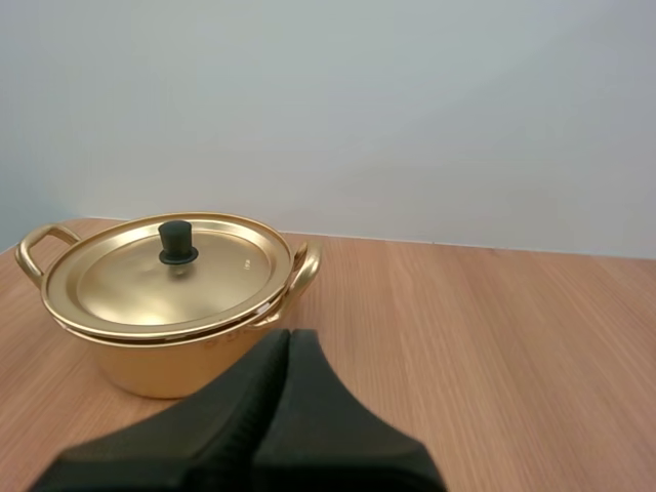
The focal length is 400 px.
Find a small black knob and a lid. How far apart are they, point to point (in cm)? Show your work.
Small black knob: at (178, 251), depth ≈ 28.0 cm
Lid: at (169, 276), depth ≈ 26.8 cm
Difference across the image ≈ 1.6 cm
Depth difference = 28.0 - 26.8 = 1.2 cm
Straight-line distance = sqrt(difference across the image^2 + depth difference^2) = sqrt(1.6^2 + 1.2^2) = 2.0 cm
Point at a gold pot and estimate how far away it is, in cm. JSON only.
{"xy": [167, 308], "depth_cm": 23.9}
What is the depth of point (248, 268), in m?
0.28
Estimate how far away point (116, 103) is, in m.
0.43
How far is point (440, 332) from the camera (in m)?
0.36
